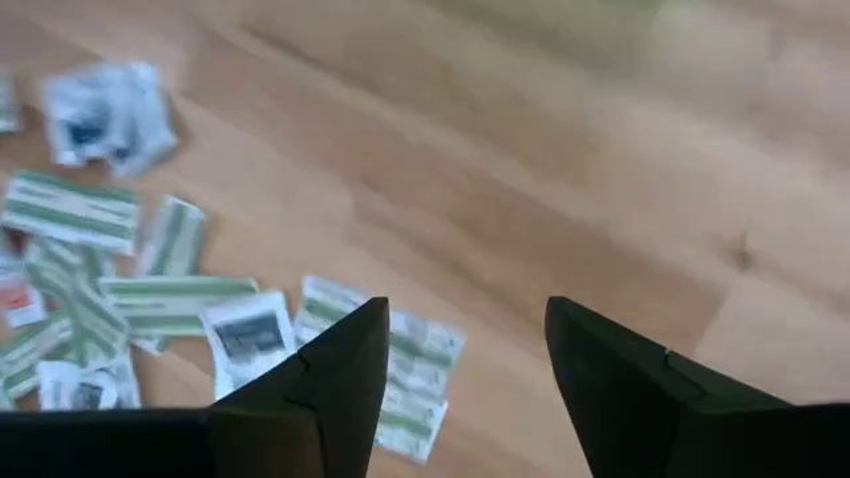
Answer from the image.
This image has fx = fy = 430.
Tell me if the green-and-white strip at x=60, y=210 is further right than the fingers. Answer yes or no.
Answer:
No
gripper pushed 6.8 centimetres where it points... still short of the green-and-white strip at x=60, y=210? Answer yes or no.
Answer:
Yes
